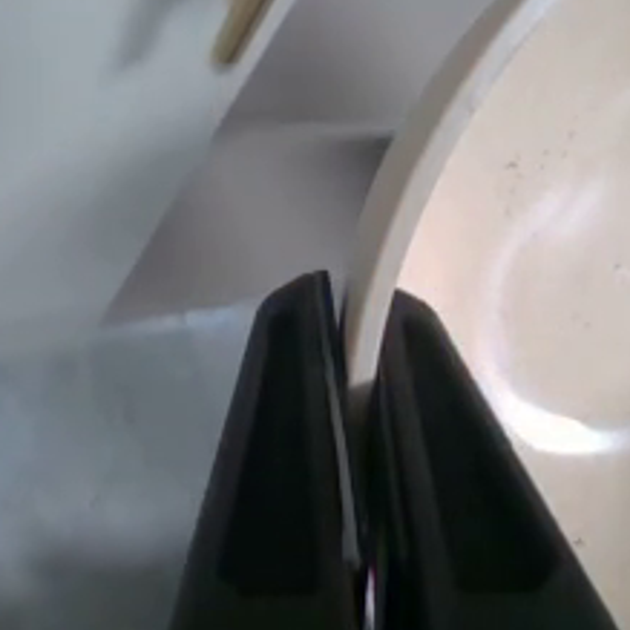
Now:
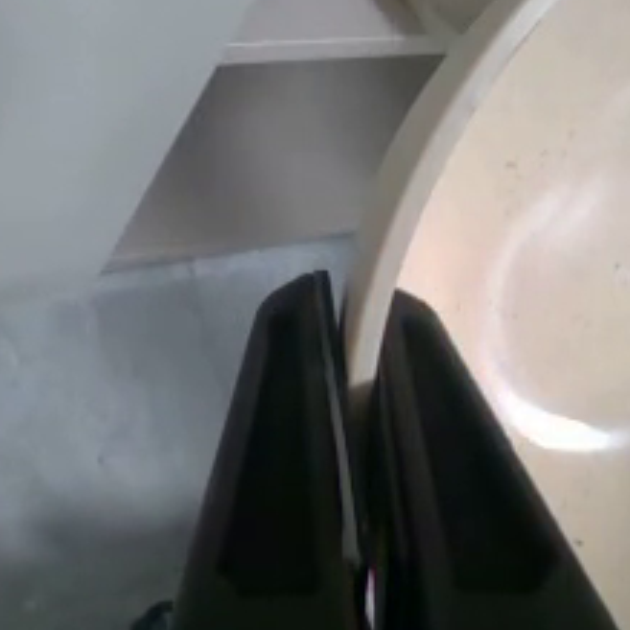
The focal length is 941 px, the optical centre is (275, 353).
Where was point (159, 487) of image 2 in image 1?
[150, 528]
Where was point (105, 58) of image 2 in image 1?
[103, 142]
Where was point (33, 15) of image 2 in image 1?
[40, 109]
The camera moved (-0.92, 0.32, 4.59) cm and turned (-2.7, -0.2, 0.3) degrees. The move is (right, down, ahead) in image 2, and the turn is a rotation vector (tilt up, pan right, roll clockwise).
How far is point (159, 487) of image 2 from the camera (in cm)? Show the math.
In image 1: (150, 528)
Lens distortion: small
With the camera's turn undone = (150, 528) rotated by (2.7, 0.2, -0.3) degrees = (155, 483)
Disparity in x = 155 − 159 = -4 px, too small to triangulate
Depth ≈ 80.4 cm
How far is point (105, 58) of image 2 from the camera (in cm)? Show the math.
In image 1: (103, 142)
Lens distortion: small
With the camera's turn undone = (103, 142) rotated by (2.7, 0.2, -0.3) degrees = (103, 96)
Disparity in y = 96 − 58 = 38 px
Pixels from centre = 96 − 353 = -257 px
Depth = (focal length × move down − pixels from centre × move ahead) ÷ disparity = (941 × 0.32 − (-257) × 4.59) ÷ 38 = (301.12 − (-1179.63)) ÷ 38 = 1480.75 ÷ 38 = 39.0 cm
